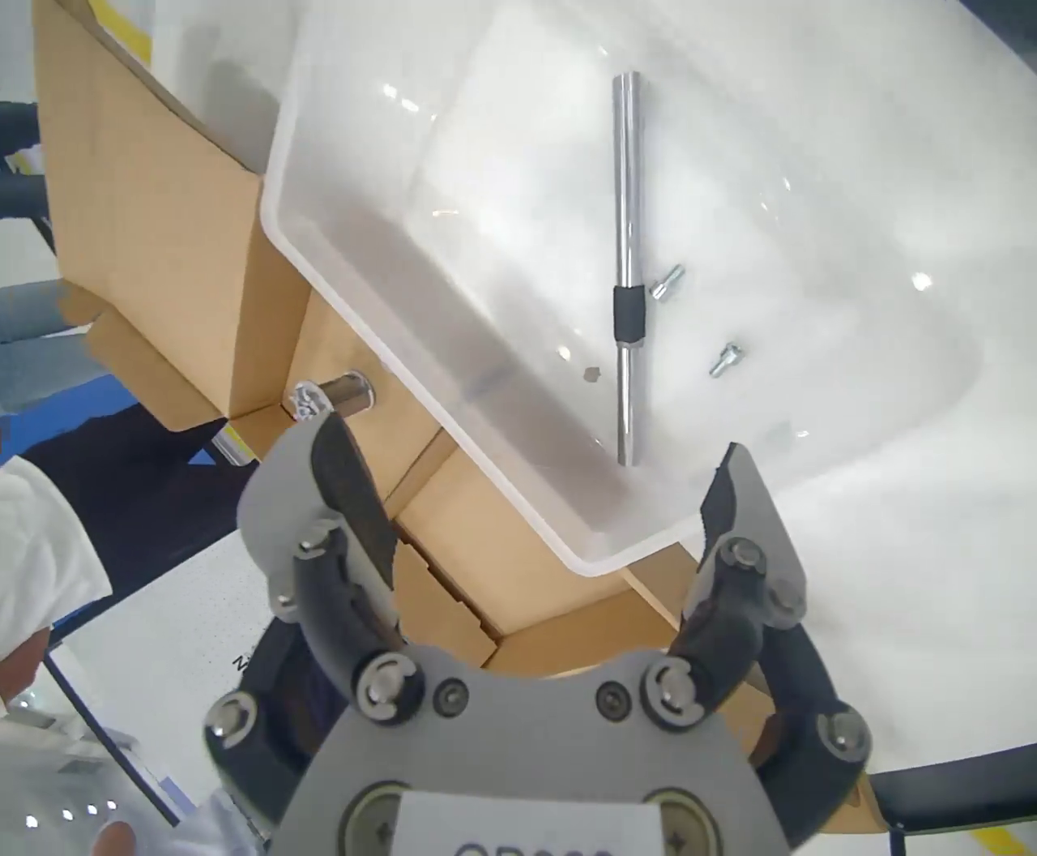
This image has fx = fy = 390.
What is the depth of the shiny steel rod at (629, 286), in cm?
22.1
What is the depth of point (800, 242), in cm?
18.4
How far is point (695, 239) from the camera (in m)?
0.21
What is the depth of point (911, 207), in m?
0.16
